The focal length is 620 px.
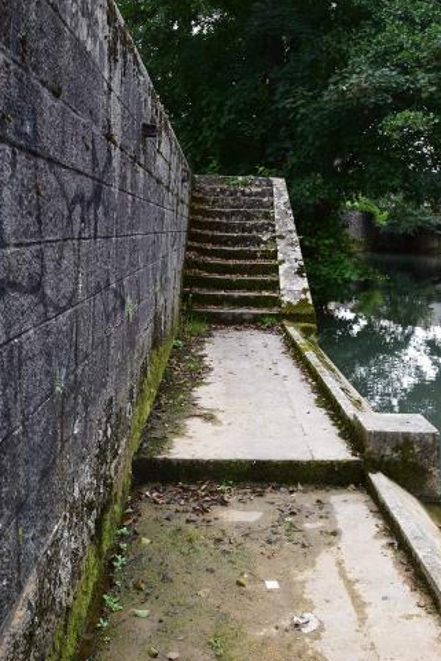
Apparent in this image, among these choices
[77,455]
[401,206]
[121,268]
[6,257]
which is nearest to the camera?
[6,257]

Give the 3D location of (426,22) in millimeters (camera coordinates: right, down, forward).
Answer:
(3761, -5617, 11162)

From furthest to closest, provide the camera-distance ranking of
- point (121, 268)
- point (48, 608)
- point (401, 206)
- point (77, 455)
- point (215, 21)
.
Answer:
point (401, 206) > point (215, 21) > point (121, 268) > point (77, 455) > point (48, 608)

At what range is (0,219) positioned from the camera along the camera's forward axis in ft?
4.94

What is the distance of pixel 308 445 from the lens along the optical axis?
4.20m

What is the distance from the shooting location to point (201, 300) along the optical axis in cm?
895

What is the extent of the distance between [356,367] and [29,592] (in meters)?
9.13

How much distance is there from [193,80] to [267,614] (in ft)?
44.7

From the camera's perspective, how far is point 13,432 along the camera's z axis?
1671 mm

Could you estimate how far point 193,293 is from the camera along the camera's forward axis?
898 cm

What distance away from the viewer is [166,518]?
350 centimetres

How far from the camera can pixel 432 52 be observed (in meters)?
9.95

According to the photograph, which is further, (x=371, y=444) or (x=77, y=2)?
(x=371, y=444)

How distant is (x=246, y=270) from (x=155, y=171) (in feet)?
16.1

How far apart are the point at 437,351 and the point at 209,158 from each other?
6.46 meters

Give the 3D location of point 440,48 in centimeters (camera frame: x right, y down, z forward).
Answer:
(353, -453, 985)

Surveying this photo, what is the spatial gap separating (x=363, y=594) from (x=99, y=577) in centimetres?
118

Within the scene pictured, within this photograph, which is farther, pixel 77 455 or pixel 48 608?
pixel 77 455

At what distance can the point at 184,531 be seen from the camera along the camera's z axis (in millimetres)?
3375

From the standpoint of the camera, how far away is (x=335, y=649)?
2.49 metres

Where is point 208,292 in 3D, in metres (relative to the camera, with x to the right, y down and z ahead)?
(-0.18, -0.57, 9.05)

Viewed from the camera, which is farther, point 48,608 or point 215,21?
point 215,21

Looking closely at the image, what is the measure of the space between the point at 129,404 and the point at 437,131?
8.90 metres
